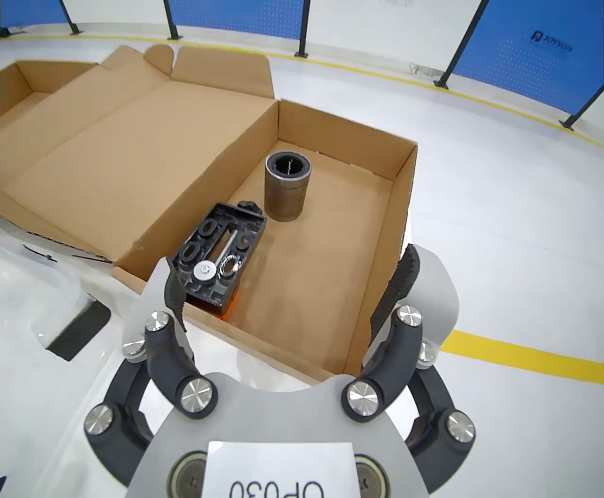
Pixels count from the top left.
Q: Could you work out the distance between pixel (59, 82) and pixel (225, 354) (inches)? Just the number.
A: 23.5
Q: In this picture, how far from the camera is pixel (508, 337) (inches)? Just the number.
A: 32.4
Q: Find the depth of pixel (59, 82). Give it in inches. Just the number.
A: 15.7
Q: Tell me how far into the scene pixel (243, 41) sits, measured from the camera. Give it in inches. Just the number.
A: 75.5
